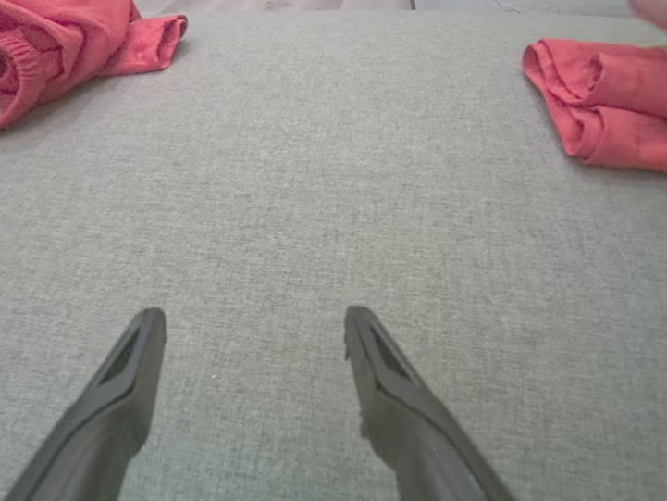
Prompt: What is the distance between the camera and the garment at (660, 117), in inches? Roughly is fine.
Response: Approx. 9 in.

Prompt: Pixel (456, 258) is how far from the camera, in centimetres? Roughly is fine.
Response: Approx. 18 cm.

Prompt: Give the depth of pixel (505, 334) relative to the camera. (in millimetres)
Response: Approx. 156 mm.

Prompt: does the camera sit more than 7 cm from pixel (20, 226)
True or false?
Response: True.

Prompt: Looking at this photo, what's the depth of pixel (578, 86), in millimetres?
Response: Approx. 239 mm.

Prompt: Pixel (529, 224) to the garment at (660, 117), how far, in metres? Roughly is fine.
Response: Approx. 0.09 m.

